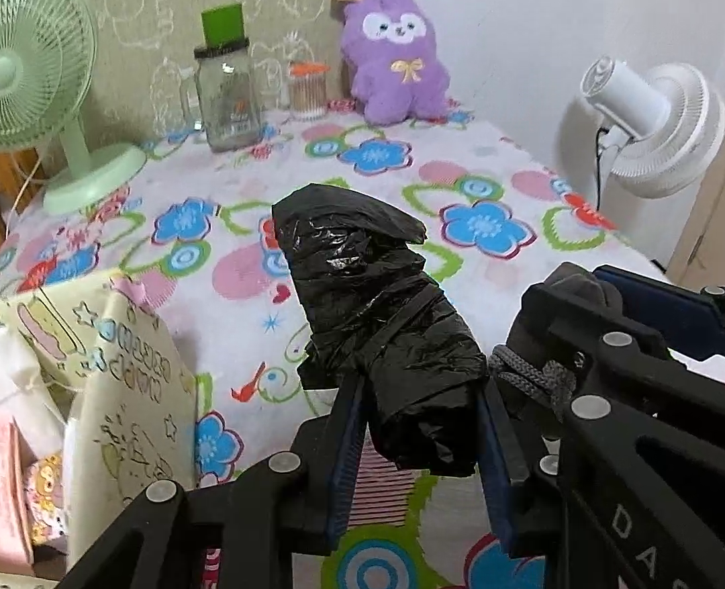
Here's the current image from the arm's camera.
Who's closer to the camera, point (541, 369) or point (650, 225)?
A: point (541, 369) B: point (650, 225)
A

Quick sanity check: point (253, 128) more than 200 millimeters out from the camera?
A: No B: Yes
B

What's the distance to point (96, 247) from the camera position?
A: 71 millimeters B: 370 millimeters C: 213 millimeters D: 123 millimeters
B

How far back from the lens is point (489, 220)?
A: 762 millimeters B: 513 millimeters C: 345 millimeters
C

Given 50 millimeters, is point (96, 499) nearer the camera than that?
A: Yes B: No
B

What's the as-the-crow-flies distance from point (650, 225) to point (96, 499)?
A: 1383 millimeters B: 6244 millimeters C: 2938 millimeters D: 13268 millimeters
A

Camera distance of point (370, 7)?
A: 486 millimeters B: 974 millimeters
A

